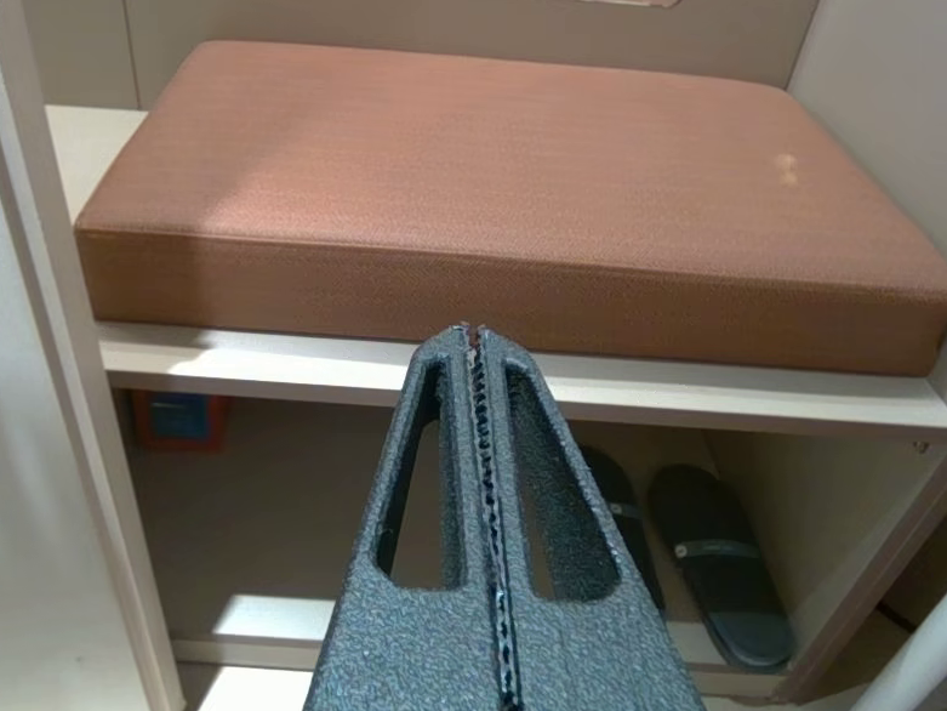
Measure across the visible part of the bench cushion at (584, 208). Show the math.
True span ≈ 67.0 cm
Opposite edges: (104, 175), (920, 232)
Span in the image = √((920 - 104)² + (232 - 175)²) = 818 px
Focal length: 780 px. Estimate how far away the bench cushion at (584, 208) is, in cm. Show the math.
Depth = focal length × true span / span in the image = 780 × 67.0 / 818 = 63.9 cm
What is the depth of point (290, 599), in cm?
86.9
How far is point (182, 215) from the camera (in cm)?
58.6
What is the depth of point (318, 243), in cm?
58.1
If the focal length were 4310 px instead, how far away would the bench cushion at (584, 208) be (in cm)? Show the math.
Depth = focal length × true span / span in the image = 4310 × 67.0 / 818 = 353.0 cm
